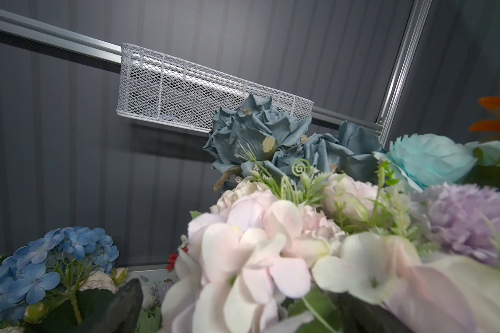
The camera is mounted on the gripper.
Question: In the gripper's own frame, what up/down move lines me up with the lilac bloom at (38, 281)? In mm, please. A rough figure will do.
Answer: down 165 mm

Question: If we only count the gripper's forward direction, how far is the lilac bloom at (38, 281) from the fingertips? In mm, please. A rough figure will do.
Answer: around 125 mm

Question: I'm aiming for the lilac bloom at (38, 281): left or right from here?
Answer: left

